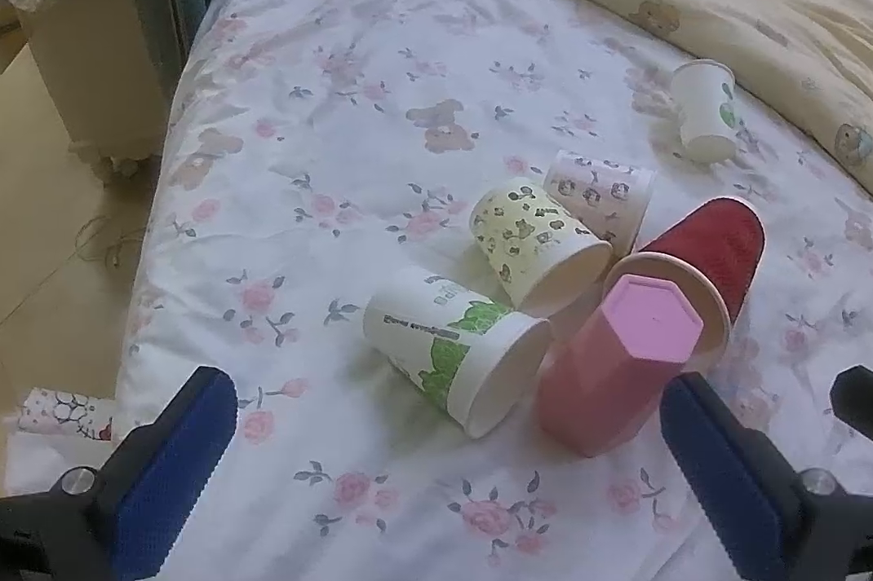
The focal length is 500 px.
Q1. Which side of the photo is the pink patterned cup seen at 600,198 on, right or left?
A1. right

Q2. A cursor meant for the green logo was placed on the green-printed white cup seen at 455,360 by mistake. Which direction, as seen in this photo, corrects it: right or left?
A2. right

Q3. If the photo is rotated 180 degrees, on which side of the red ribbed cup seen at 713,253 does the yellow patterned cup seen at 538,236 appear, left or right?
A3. right

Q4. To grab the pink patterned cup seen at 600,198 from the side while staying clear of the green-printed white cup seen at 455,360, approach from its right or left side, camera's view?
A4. right

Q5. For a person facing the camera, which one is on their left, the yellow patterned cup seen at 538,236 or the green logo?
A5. the green logo

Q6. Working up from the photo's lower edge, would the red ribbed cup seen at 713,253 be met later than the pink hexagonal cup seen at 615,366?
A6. yes

